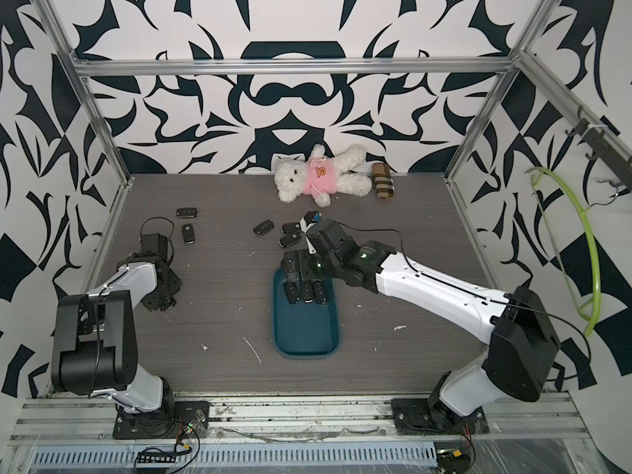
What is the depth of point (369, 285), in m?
0.585
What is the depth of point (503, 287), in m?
1.013
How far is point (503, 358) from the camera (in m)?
0.466
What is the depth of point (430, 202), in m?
1.175
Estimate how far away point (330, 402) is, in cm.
78.8
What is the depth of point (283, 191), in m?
1.136
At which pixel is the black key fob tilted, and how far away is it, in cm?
(262, 228), 106.3 cm
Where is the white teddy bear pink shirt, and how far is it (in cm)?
(320, 176), 111.7 cm
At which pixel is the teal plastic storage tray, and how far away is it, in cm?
(310, 330), 87.5 cm
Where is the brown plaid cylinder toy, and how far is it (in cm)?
(384, 184), 115.6 cm
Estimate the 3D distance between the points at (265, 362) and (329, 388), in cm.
16.2
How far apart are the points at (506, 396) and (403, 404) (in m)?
0.338
